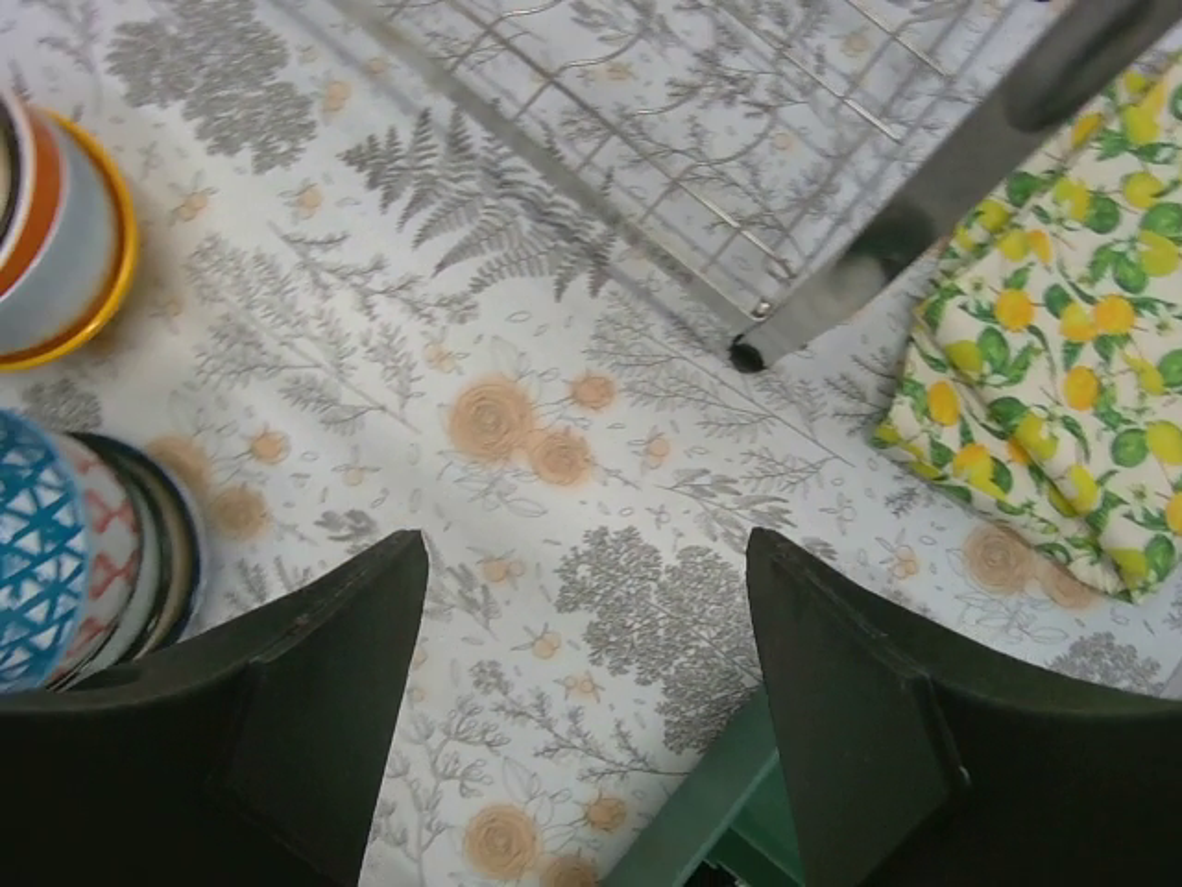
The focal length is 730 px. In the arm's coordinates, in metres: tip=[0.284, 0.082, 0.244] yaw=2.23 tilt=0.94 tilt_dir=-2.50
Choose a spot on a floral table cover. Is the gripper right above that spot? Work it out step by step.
Floral table cover: at (351, 379)
Where the gripper would land: (579, 516)
Error right in the image: about -0.121 m
Error up in the image: about 0.071 m
Image right, in the arm's axes = (cos(yaw), sin(yaw)) = (cos(2.23), sin(2.23)) = (-0.612, 0.790)
Image up, in the arm's axes = (-sin(yaw), cos(yaw)) = (-0.790, -0.612)
Move = error right * image right + error up * image up = -0.121 * (-0.612, 0.790) + 0.071 * (-0.790, -0.612) = (0.018, -0.139) m
Goal = tip + move = (0.284, 0.082) + (0.018, -0.139) = (0.302, -0.057) m
Length of the move = sqrt(0.018^2 + (-0.139)^2) = 0.140 m
Lined up (within 0.02 m)? 0.140 >= 0.02, so no
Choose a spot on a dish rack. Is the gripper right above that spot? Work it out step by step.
Dish rack: at (778, 170)
Where the gripper would land: (579, 516)
Error right in the image: about 0.105 m
Error up in the image: about 0.184 m
Image right, in the arm's axes = (cos(yaw), sin(yaw)) = (cos(2.23), sin(2.23)) = (-0.612, 0.790)
Image up, in the arm's axes = (-sin(yaw), cos(yaw)) = (-0.790, -0.612)
Move = error right * image right + error up * image up = 0.105 * (-0.612, 0.790) + 0.184 * (-0.790, -0.612) = (-0.210, -0.030) m
Goal = tip + move = (0.284, 0.082) + (-0.210, -0.030) = (0.074, 0.052) m
Length of the move = sqrt((-0.210)^2 + (-0.030)^2) = 0.212 m
Lined up (within 0.02 m)? 0.212 >= 0.02, so no
